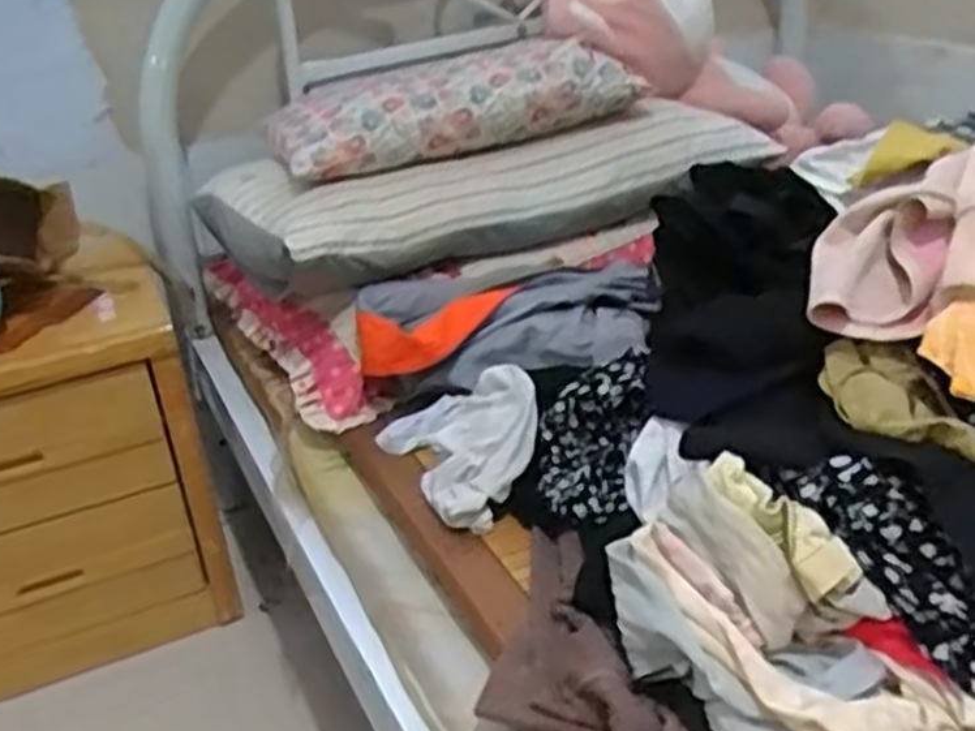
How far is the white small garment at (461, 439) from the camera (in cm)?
92.5
